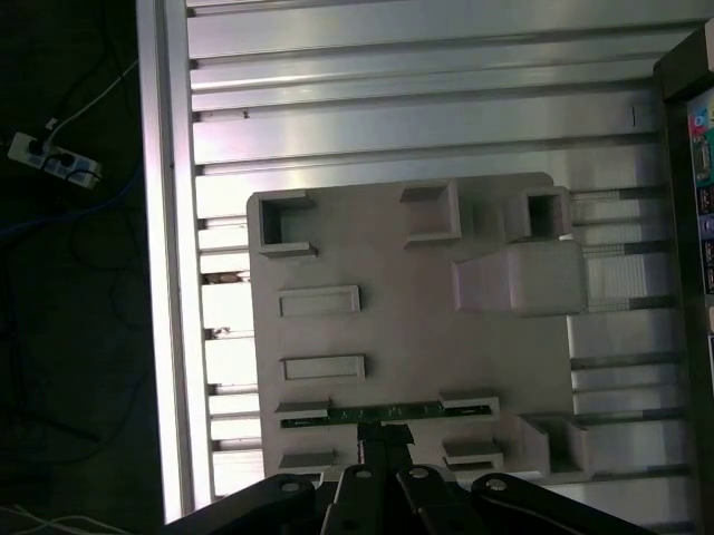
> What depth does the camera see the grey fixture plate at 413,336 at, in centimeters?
30.6
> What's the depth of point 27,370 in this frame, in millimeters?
1135
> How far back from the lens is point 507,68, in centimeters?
31.9
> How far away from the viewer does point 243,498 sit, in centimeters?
10.1
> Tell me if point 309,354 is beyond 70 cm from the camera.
no
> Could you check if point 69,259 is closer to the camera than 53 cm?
no
